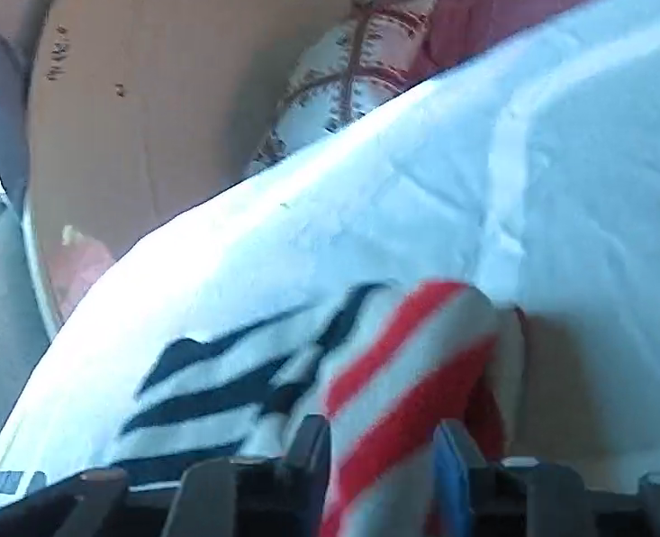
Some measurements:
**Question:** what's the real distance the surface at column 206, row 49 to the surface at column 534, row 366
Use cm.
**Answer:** Roughly 128.2 cm.

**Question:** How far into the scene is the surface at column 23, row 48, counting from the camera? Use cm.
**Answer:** Roughly 115.9 cm.

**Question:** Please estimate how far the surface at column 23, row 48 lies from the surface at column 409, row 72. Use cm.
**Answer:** Roughly 74.1 cm.

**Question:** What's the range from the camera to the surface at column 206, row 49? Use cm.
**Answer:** Roughly 137.3 cm.

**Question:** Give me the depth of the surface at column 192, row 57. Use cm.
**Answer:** Roughly 134.6 cm.

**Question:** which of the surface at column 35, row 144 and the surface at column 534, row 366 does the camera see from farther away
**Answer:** The surface at column 35, row 144.

